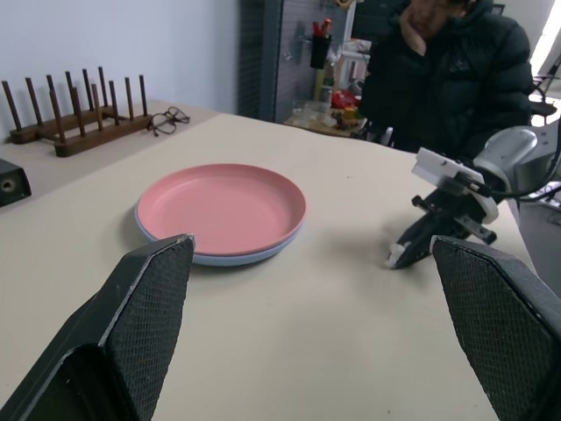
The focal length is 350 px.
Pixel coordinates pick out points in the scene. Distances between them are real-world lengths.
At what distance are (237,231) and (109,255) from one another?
13.2 cm

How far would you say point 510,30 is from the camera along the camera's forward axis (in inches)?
33.97

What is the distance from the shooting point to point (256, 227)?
395mm

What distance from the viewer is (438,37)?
2.974 feet

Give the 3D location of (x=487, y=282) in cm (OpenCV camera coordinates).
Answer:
(4.5, 1.5, 7.6)

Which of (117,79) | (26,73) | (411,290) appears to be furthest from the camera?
(117,79)

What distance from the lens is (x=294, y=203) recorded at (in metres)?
0.417

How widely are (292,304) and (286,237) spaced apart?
0.071 meters

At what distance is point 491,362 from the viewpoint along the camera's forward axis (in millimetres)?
73

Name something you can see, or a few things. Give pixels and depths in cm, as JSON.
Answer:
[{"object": "dark jacket", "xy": [456, 71], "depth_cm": 90.2}, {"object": "light blue plate", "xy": [211, 258], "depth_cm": 31.5}]

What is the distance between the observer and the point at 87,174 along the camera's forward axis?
1.620 ft

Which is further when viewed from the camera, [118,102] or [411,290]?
[118,102]

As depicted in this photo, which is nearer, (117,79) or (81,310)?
(81,310)

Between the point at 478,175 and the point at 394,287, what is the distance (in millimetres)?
131

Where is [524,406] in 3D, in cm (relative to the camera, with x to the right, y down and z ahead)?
(4.5, 3.6, 6.4)

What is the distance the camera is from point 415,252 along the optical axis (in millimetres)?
360

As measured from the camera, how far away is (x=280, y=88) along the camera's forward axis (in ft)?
4.102

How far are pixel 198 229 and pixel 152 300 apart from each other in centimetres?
31.3
